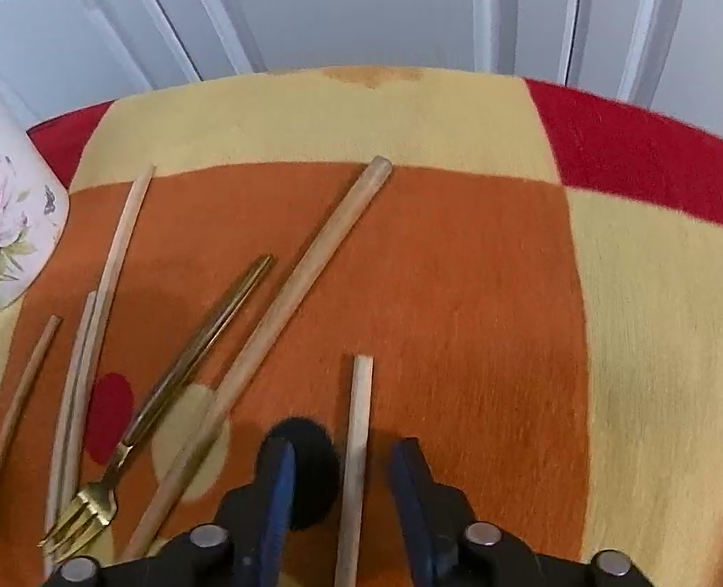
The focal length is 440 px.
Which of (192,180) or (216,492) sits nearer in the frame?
(216,492)

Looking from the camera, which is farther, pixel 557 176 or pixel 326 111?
pixel 326 111

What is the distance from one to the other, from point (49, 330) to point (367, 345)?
0.496 ft

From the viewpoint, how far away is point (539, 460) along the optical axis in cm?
11.4

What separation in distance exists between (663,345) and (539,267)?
52 mm

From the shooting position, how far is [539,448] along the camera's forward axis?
11.6 centimetres

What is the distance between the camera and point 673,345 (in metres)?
0.121

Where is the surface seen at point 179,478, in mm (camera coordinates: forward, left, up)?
(126, 60, -60)

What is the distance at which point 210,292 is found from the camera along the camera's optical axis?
0.160 meters

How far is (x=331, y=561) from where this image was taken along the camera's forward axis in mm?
109

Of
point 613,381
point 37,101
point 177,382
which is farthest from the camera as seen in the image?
point 37,101

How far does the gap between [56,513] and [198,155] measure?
175 millimetres

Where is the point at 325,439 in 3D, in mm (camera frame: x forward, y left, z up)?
(127, 11, -44)

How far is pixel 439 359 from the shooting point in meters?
0.133

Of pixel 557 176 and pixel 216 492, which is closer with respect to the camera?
pixel 216 492

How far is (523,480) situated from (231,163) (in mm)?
175

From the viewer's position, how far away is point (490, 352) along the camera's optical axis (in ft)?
0.431

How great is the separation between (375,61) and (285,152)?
33.0cm

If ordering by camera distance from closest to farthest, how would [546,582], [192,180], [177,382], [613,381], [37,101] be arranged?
[546,582] < [613,381] < [177,382] < [192,180] < [37,101]

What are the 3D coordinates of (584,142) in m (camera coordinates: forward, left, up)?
(0.164, -0.097, 0.068)

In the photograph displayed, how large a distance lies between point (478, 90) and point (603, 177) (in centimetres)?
7.1

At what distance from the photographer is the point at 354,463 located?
0.121 m

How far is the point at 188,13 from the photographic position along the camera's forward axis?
0.402m
